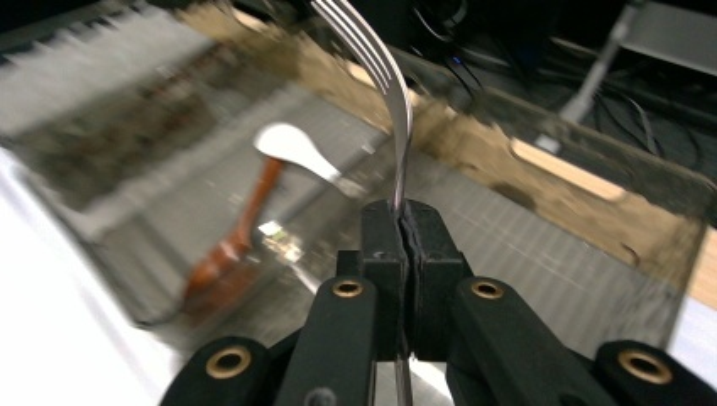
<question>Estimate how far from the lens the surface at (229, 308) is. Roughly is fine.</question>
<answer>0.20 meters</answer>
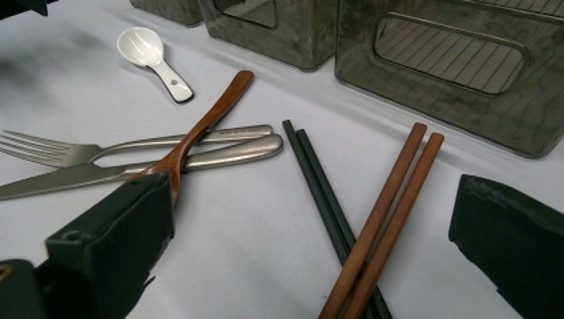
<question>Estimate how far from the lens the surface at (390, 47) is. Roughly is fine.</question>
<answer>0.19 meters</answer>
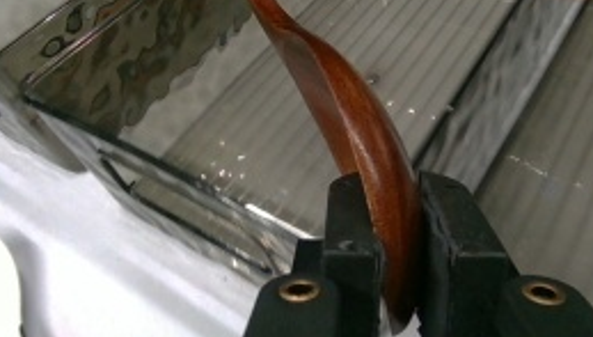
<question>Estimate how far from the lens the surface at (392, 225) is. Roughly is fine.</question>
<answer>0.08 meters</answer>
